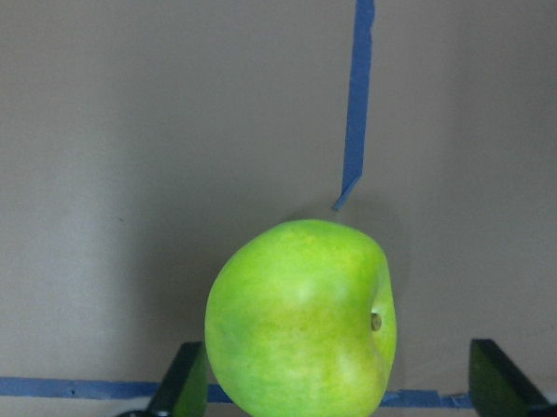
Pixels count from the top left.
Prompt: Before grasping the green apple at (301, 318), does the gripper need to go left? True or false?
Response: true

